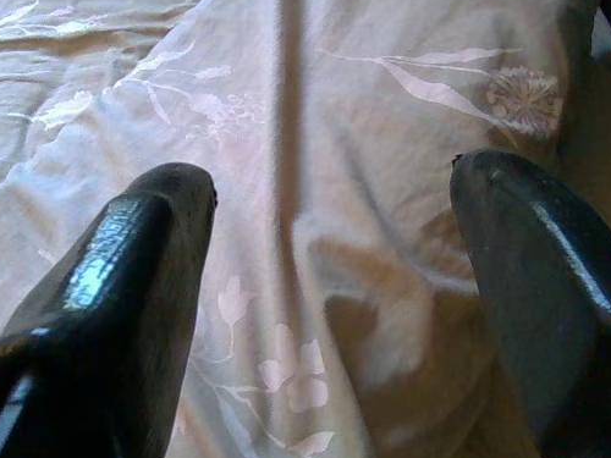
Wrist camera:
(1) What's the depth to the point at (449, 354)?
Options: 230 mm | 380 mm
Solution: 230 mm
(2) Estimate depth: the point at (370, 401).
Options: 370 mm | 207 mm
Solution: 207 mm
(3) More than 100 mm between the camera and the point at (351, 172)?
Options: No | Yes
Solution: Yes
